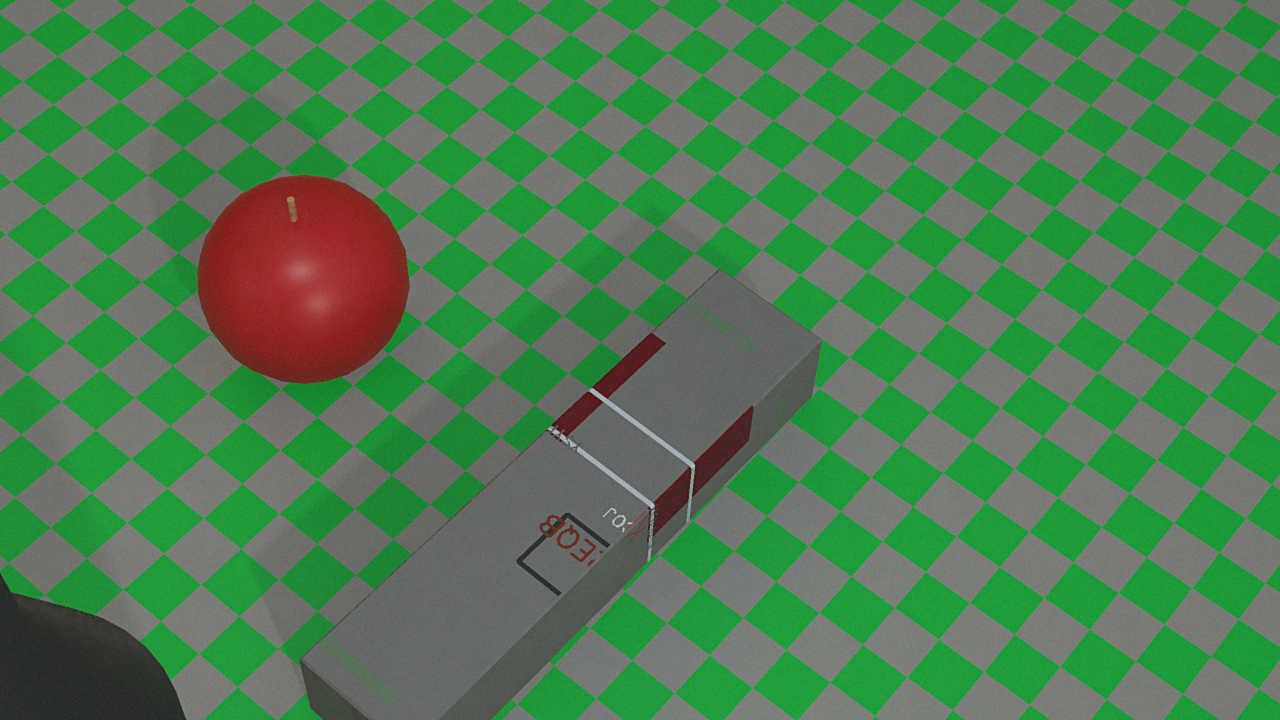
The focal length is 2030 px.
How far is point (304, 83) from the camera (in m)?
0.794
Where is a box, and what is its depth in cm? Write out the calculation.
Position in the image: (569, 517)
Endpoints: (510, 464), (623, 585)
Apparent size = √((623 − 510)² + (585 − 464)²) = 166 px
True size ≈ 5.5 cm
Depth = focal length × true size / apparent size = 2030 × 5.5 / 166 = 67.3 cm
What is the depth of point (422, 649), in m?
0.616
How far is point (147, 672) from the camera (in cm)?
43.6
